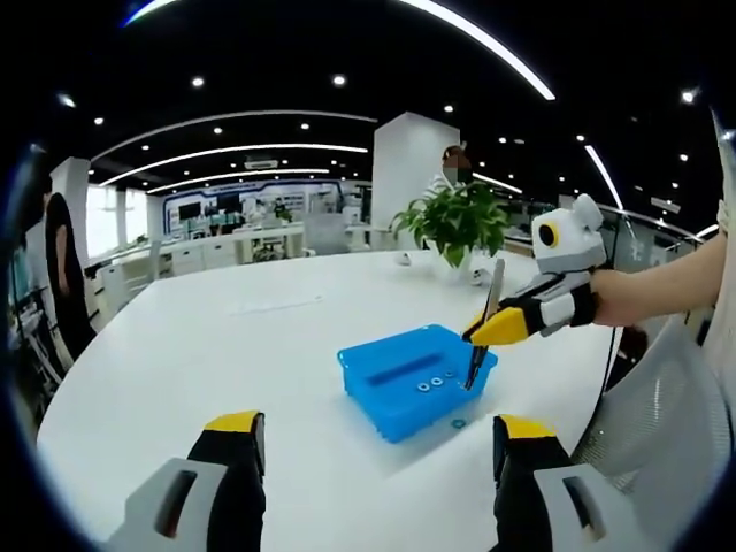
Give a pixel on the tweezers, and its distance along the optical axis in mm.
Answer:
(496, 286), 195 mm

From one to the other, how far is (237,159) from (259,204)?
119.4 centimetres

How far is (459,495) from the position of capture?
0.153 m

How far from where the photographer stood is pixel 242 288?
25.63 inches

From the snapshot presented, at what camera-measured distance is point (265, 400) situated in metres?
0.256

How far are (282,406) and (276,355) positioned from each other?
0.382ft

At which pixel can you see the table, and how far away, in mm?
(230, 345), 361 mm

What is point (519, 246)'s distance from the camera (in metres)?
2.079

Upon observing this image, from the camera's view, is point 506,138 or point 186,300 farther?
point 506,138

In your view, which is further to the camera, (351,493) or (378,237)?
(378,237)

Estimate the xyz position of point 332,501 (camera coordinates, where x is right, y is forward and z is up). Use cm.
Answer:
(-4.1, 14.7, -16.9)

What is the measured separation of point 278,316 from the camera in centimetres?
48.0

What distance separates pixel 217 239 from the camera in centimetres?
198.7

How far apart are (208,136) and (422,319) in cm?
468.0

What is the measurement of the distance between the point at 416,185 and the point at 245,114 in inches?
108.66

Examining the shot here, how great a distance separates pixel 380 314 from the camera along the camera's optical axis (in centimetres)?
51.8

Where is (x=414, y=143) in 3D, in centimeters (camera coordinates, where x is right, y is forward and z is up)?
(40.7, 255.9, 195.2)

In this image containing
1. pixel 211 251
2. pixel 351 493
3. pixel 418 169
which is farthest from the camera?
pixel 418 169

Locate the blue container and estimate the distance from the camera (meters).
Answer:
(384, 411), 0.199 meters

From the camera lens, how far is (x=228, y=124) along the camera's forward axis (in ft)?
8.308
